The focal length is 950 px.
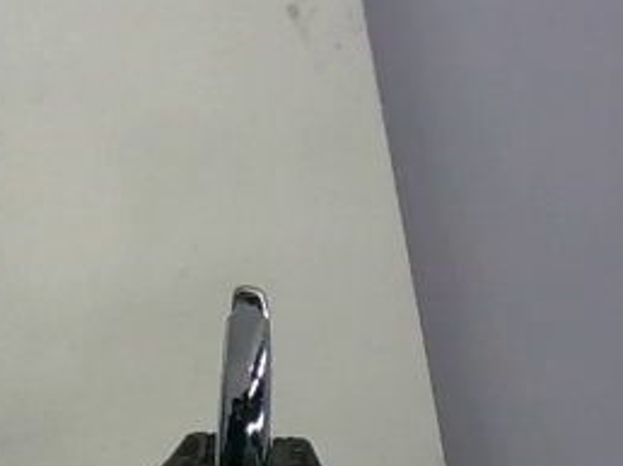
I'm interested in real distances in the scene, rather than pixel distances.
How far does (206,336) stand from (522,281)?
0.990 feet

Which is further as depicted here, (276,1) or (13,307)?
(276,1)

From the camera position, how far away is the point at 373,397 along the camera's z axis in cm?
62.5

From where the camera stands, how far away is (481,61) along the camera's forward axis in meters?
0.72

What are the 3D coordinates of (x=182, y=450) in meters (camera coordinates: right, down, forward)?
(-0.019, 0.031, 0.134)

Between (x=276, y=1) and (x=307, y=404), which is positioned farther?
(x=276, y=1)

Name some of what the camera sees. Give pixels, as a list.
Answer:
- silver wrench [247,363]

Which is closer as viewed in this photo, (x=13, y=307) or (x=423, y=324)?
(x=13, y=307)

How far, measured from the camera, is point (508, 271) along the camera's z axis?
710mm

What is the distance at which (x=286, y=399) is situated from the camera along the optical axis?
1.767ft

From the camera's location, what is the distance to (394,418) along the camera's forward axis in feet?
2.12

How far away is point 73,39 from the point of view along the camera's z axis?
17.77 inches

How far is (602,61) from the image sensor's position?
676 mm

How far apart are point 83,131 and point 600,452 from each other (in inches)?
17.45

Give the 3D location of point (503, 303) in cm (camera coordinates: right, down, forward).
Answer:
(14.4, 5.4, 71.2)

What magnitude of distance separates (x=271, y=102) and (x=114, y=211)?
168 mm

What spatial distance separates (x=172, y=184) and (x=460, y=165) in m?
0.30

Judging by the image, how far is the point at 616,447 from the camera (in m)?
0.67
